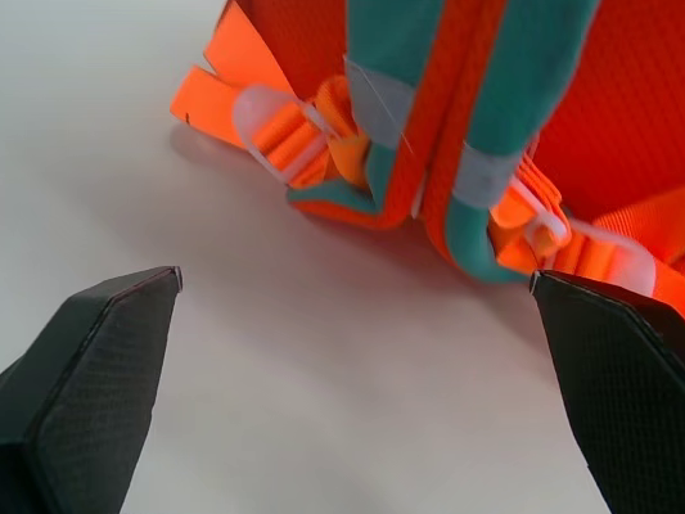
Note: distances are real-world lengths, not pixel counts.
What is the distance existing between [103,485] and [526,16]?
10.6 centimetres

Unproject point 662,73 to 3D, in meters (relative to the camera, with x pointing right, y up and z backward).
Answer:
(0.088, 0.050, -0.141)

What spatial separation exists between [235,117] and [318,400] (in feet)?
0.38

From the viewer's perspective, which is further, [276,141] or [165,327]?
[276,141]

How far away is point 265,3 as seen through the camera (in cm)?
19.9

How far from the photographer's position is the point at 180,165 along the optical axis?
0.22m

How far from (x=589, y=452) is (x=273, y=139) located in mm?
155

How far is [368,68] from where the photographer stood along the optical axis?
0.431 ft

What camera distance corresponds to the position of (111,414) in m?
0.07

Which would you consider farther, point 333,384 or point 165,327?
point 333,384

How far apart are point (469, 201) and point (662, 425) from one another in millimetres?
87

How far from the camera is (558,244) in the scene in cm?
16.1

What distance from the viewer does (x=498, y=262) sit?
0.551ft

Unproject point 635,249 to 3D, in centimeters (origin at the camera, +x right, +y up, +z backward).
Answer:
(9.6, 0.2, -16.7)

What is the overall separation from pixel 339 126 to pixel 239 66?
0.08 m

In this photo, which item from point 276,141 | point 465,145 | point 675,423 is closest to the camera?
point 675,423

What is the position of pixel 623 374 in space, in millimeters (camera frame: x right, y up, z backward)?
(39, -16, -71)

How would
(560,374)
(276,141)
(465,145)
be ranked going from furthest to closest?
(276,141), (465,145), (560,374)

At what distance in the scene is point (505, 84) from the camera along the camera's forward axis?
0.11 meters

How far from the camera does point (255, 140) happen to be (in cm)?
19.6

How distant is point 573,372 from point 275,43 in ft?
0.58

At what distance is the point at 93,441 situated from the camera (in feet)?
0.21
